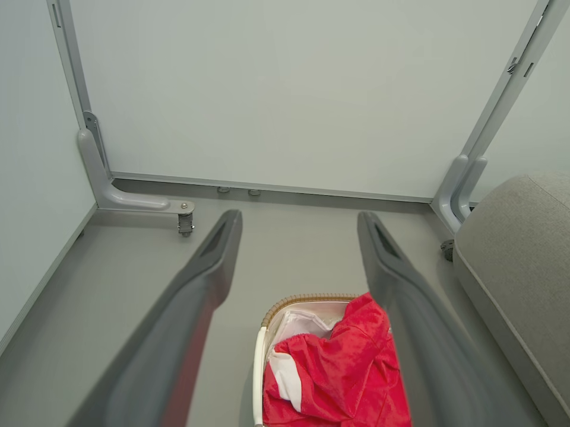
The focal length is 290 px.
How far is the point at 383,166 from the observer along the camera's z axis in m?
0.857

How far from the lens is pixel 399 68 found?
2.280 ft

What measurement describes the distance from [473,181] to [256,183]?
0.684 m

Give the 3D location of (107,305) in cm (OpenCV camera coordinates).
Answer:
(-36.8, 19.2, 59.0)

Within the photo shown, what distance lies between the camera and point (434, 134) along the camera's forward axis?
805 mm

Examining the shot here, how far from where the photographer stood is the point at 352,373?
383 millimetres

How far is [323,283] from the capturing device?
0.711 metres

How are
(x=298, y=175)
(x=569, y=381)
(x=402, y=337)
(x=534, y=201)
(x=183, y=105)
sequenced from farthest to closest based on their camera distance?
(x=298, y=175) → (x=183, y=105) → (x=534, y=201) → (x=569, y=381) → (x=402, y=337)

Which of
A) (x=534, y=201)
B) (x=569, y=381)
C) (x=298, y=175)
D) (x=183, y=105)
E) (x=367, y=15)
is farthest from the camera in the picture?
(x=298, y=175)

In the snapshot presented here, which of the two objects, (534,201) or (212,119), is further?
(212,119)

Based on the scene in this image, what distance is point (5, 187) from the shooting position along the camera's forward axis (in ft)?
1.375

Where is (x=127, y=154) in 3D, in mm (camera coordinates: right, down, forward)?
(-425, -160, 788)

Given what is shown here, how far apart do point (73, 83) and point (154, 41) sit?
0.618 feet

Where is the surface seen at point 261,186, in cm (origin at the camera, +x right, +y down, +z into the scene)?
(-6.9, -8.1, 87.4)

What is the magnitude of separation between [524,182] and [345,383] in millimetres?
539

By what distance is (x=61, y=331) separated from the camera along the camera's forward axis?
536 millimetres

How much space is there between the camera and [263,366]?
1.353 ft

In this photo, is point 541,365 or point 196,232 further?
point 196,232

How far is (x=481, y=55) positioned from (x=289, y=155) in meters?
0.530

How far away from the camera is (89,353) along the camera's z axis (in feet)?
1.674

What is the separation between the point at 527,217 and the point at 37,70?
90.8 cm

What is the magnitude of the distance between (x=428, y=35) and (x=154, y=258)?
32.74 inches
